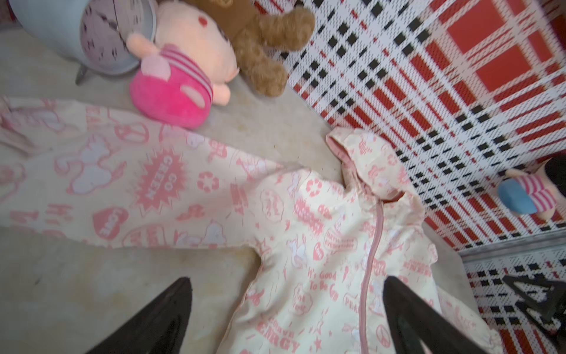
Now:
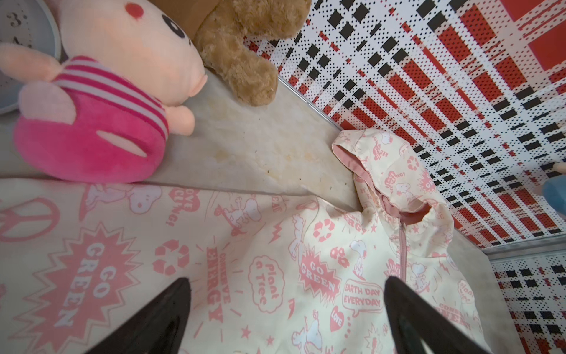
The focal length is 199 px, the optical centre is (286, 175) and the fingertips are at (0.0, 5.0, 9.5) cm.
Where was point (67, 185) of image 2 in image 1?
[152, 120]
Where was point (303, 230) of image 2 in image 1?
[298, 182]
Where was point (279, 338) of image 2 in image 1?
[278, 239]
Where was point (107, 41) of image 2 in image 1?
[187, 37]
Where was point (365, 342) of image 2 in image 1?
[339, 266]
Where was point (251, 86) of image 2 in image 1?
[267, 80]
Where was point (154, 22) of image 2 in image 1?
[212, 29]
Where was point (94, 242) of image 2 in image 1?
[167, 155]
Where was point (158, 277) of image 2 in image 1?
[199, 191]
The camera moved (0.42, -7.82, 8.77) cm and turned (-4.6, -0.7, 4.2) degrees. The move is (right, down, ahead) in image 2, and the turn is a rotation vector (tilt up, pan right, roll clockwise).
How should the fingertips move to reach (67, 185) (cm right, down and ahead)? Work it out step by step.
In image 1: (152, 120)
Lens distortion: small
Corrected for the turn = (152, 120) rotated by (4.6, 0.7, -4.2) degrees = (148, 113)
Disparity in x = 148 - 67 = 81 px
Pixels from centre = 148 - 286 = -138 px
Depth = (focal length * move right - pixels from centre * move ahead) / disparity = (199 * 0.42 - (-138) * 8.77) / 81 = (83.58 - (-1210.26)) / 81 = 1293.84 / 81 = 16.0 cm
Right of the camera = (x - centre x) * depth / focal length = (67 - 286) * 16.0 / 199 = -17.6 cm
Down from the camera = (y - centre y) * depth / focal length = (185 - 175) * 16.0 / 199 = 0.8 cm
Offset = (right, down, depth) - fingertips = (-17.6, 0.8, 16.0) - (0.0, 5.0, 9.5) = (-17.6, -4.2, 6.5) cm
If I closed now, would that point be between the fingertips? no
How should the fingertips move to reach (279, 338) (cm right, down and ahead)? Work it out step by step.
In image 1: (278, 239)
Lens distortion: small
Corrected for the turn = (278, 239) rotated by (4.6, 0.7, -4.2) degrees = (285, 222)
Disparity in y = 222 - 338 = -116 px
Pixels from centre = 222 - 175 = 47 px
Depth = (focal length * move down - pixels from centre * move ahead) / disparity = (199 * (-7.82) - 47 * 8.77) / (-116) = (-1556.18 - 412.19) / (-116) = -1968.37 / (-116) = 17.0 cm
Right of the camera ≈ -0.6 cm
Down from the camera ≈ 13.1 cm
Offset = (right, down, depth) - fingertips = (-0.6, 13.1, 17.0) - (0.0, 5.0, 9.5) = (-0.6, 8.1, 7.5) cm
If I closed now, would that point be between the fingertips? no
